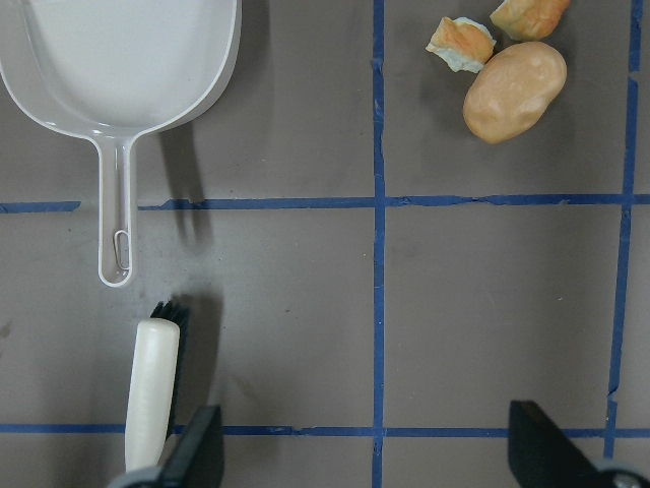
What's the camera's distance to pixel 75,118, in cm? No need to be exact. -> 45 cm.
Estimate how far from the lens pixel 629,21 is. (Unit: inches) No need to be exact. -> 17 in.
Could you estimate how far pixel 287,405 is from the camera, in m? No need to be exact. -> 0.49 m.
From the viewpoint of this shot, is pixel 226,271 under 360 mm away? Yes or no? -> No.
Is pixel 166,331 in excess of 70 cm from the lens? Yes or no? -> No.
